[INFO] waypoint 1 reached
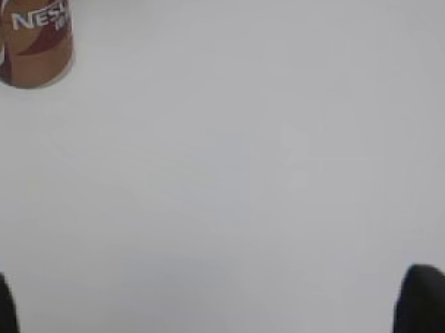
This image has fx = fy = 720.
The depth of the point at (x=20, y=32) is forty-two centimetres.
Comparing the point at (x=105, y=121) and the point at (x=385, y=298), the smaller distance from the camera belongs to the point at (x=385, y=298).
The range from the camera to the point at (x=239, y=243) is forty centimetres.
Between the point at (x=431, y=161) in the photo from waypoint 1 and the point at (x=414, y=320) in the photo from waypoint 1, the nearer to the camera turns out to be the point at (x=414, y=320) in the photo from waypoint 1.
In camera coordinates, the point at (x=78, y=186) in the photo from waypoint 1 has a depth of forty-two centimetres.
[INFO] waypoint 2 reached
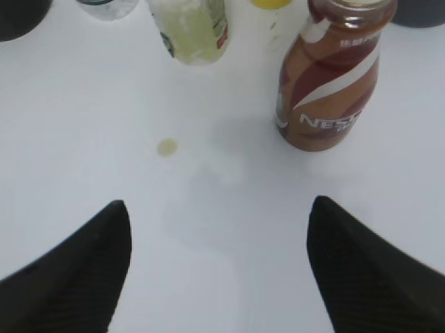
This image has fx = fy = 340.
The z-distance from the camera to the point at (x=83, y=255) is eight centimetres.
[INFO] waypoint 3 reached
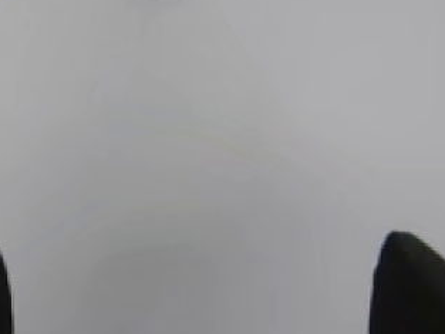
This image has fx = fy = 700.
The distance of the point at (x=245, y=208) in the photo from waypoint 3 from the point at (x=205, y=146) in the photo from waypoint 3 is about four centimetres.
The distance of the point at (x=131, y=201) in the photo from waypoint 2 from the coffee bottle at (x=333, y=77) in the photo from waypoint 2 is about seventeen centimetres.
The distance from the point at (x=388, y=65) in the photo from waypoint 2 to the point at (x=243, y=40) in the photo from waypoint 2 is twelve centimetres.
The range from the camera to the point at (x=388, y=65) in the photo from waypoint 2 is twenty-seven centimetres.
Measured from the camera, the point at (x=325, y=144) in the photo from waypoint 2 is twenty-four centimetres away.
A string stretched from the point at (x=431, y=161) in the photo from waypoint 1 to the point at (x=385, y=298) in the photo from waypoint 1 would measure eleven centimetres.
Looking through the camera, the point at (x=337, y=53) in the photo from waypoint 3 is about forty-one centimetres away.
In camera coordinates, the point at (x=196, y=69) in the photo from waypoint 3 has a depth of forty centimetres.
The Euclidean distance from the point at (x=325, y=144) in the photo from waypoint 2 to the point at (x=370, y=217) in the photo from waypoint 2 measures six centimetres.
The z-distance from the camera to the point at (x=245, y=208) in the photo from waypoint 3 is thirty-seven centimetres.
